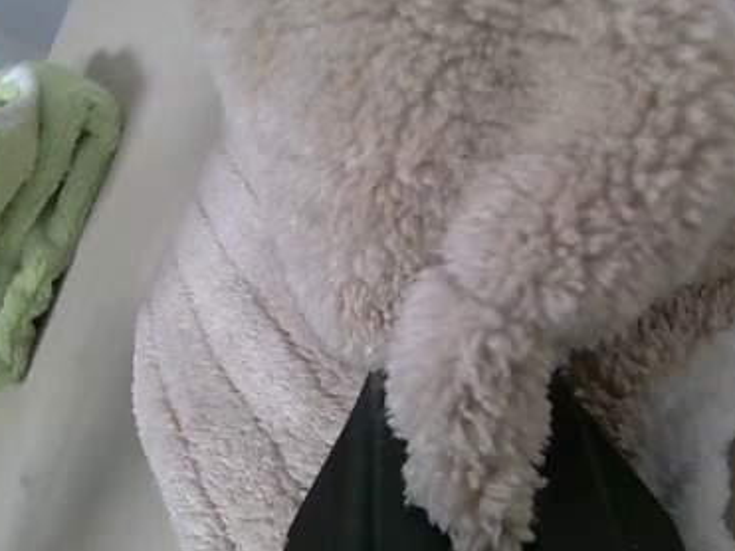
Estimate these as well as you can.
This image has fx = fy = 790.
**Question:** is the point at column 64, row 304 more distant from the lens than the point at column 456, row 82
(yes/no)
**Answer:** Yes

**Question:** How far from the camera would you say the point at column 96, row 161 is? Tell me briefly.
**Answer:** Around 361 mm.

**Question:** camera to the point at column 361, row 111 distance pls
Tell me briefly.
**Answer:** Depth: 79 mm.

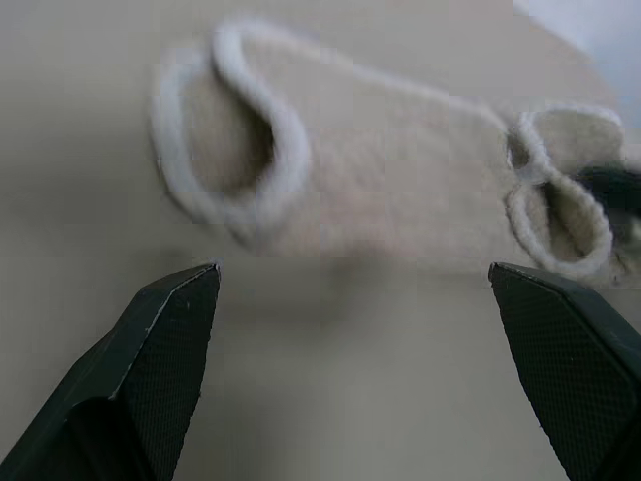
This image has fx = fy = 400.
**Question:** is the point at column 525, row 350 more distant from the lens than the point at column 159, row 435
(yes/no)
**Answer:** Yes

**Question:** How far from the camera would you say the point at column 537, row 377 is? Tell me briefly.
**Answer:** Around 81 mm.

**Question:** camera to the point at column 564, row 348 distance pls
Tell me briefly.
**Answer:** Depth: 72 mm.

